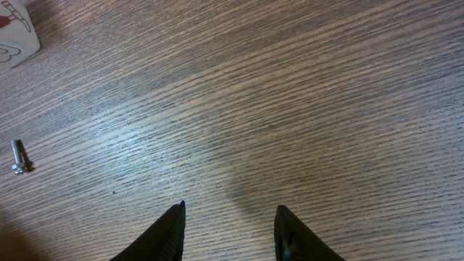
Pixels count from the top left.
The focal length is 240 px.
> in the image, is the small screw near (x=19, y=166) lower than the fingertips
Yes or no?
No.
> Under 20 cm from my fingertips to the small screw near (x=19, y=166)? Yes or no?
Yes.
